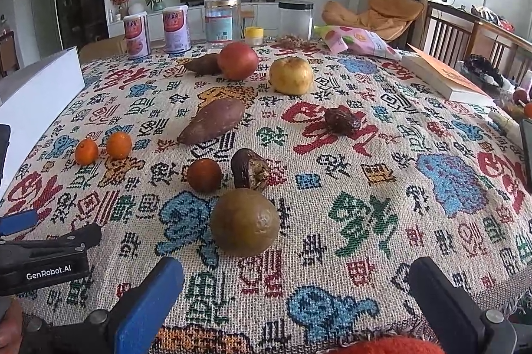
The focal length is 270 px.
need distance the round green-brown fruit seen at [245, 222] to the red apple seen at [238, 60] They're about 31.8 cm apart.
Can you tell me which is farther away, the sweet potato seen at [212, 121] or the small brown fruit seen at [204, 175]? I think the sweet potato.
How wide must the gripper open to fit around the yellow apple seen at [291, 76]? Approximately 6.6 cm.
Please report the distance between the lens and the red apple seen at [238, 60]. I'd say 39.0 cm.
